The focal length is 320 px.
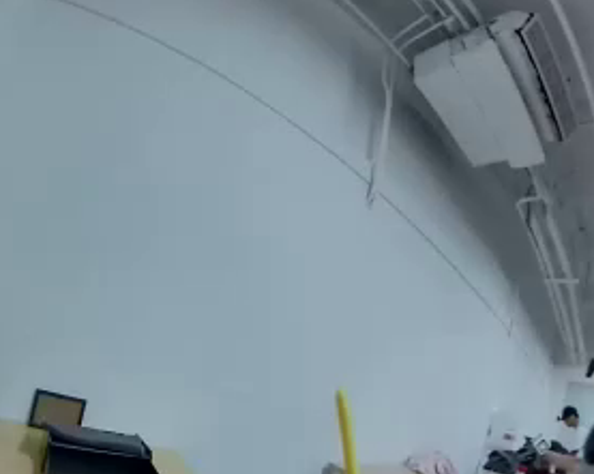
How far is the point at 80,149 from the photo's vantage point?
0.902 m

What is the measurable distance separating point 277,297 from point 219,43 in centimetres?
111.4

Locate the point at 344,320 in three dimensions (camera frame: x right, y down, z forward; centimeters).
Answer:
(21.7, 36.1, 142.5)

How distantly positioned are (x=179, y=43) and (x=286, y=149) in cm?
61.3

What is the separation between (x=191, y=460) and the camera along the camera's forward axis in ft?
2.798

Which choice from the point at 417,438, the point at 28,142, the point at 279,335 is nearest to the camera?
the point at 28,142

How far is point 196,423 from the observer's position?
0.898m

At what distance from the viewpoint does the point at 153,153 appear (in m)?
1.057

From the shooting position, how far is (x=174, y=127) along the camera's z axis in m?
1.135

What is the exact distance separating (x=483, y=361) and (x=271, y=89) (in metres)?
2.394

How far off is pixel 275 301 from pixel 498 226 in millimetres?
2650

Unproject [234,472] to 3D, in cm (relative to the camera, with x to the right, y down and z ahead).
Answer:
(-19.4, 83.5, 93.4)

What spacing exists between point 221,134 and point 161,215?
16.85 inches

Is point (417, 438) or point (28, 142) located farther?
point (417, 438)

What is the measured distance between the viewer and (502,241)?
2991mm

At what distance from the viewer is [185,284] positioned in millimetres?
1006

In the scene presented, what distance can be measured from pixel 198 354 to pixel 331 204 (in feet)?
2.958

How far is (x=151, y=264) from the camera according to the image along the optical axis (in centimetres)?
95.0

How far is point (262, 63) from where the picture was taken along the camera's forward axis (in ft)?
4.914

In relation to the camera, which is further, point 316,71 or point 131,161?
point 316,71

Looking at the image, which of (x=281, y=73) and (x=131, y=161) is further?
(x=281, y=73)

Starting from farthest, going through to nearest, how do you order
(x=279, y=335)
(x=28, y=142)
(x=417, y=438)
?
(x=417, y=438) → (x=279, y=335) → (x=28, y=142)

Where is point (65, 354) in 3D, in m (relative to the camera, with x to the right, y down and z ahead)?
(-0.645, 0.301, 0.712)
